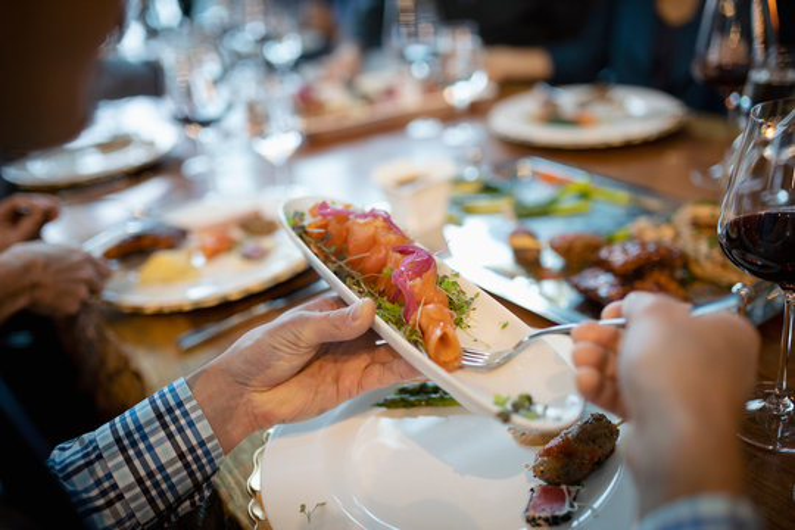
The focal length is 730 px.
**Question:** Please compare the silver fork and the serving platter located at column 599, row 218 and say which is nearer to the camera.
[A] the serving platter [B] the silver fork
**Answer:** B

**Question:** how wide is the blurred glassware located at column 195, row 86, more than 30mm?
[A] Yes [B] No
**Answer:** A

**Question:** What would a ruler say the silver fork is, lengthwise?
[A] 207mm [B] 106mm [C] 54mm [D] 405mm
**Answer:** A

**Question:** So how far away from us is the blurred glassware located at column 195, row 86 in this picture?
[A] 1956mm [B] 907mm
**Answer:** B

